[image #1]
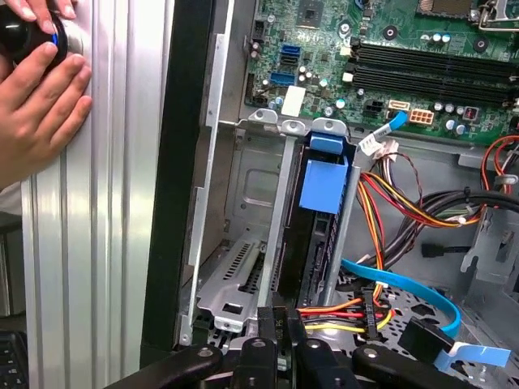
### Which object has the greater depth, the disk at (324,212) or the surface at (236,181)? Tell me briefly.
Looks like the surface at (236,181).

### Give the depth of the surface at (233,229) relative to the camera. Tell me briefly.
34.2 cm or so.

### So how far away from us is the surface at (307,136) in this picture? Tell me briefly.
About 17.0 cm from the camera.

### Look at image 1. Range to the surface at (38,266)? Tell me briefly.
40.4 cm or so.

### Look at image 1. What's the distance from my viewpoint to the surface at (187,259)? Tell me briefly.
Approximately 17.7 cm.

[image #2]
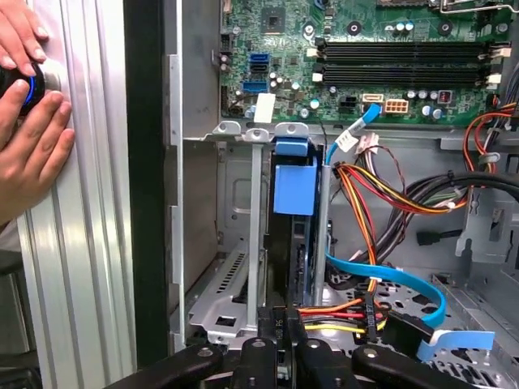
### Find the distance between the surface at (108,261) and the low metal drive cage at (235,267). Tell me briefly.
roughly 18.6 cm

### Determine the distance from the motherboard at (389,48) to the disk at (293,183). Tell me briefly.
Straight line: 18.3 cm.

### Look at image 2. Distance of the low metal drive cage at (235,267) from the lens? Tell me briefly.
Somewhere near 28.7 cm.

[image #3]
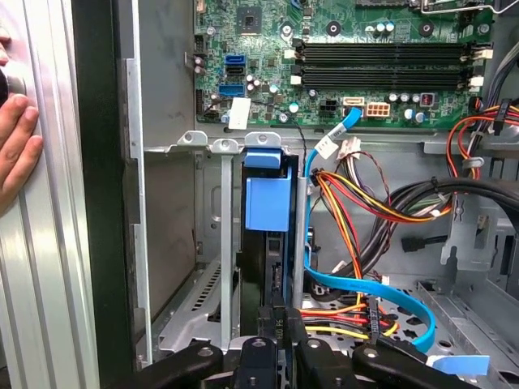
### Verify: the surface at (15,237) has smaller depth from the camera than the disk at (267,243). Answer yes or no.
no

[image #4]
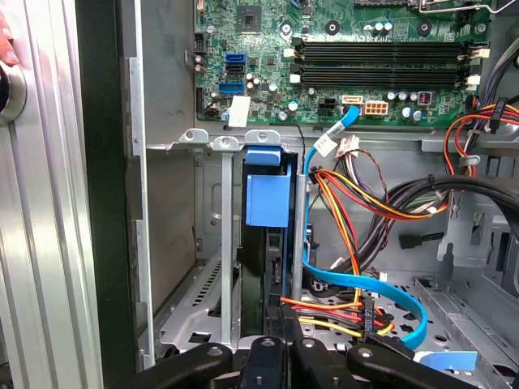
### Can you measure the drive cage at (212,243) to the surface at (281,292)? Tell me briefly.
Close to 16.6 cm.

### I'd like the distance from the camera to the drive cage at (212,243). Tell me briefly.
Around 33.1 cm.

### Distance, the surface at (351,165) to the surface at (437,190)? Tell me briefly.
Roughly 7.0 cm in a straight line.

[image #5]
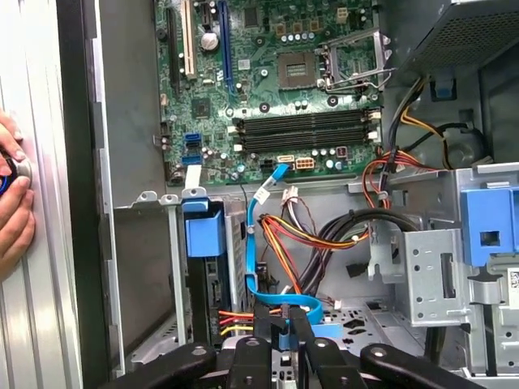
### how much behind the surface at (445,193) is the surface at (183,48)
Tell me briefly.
14.7 cm farther.

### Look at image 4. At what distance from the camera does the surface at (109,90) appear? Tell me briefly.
Maybe 14.2 cm.

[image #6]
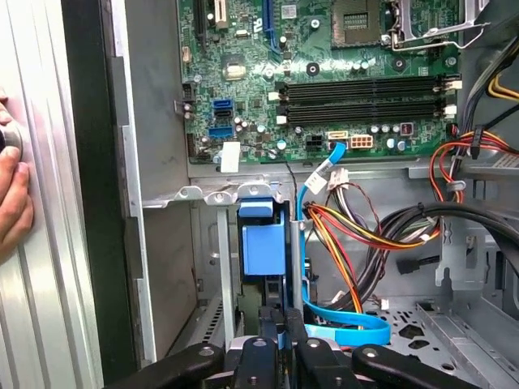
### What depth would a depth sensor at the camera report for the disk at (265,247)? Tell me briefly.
Roughly 16.5 cm from the viewpoint.

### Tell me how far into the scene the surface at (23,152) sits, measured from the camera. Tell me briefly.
Depth: 33.9 cm.

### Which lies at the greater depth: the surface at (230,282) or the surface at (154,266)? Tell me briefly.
the surface at (154,266)

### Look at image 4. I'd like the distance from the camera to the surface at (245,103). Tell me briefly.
The camera is 23.4 cm from the surface at (245,103).

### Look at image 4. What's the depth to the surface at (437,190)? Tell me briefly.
Roughly 24.9 cm from the viewpoint.

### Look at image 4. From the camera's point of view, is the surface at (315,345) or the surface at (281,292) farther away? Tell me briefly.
My answer is the surface at (281,292).

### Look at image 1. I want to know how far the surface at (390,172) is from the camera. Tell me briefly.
28.4 cm, roughly.

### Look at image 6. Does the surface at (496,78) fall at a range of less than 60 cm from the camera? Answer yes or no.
yes

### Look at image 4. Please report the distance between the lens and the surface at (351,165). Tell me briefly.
27.8 cm or so.

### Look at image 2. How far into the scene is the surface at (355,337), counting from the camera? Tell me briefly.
The camera is 16.4 cm from the surface at (355,337).

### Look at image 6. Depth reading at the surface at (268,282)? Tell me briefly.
Its depth is about 17.1 cm.

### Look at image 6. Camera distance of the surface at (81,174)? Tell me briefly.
Close to 15.1 cm.

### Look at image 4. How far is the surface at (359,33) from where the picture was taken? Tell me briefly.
26.7 cm or so.

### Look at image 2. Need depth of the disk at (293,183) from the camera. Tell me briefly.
Looks like 17.0 cm.

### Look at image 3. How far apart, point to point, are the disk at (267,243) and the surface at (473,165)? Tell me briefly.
About 18.6 cm apart.

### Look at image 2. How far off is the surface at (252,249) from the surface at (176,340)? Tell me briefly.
~7.0 cm

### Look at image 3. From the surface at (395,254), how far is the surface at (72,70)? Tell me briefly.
Somewhere around 37.2 cm.

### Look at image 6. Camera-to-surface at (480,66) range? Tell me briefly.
About 28.0 cm.

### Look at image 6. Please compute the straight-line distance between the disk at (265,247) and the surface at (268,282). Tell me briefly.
Roughly 2.1 cm.

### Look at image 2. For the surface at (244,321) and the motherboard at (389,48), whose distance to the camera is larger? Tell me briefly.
Probably the motherboard at (389,48).

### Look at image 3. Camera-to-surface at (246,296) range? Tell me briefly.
Approximately 17.2 cm.

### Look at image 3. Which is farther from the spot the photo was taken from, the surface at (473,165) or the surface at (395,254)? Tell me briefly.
The surface at (395,254) is the farther one.

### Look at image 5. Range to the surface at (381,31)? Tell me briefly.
Close to 33.5 cm.

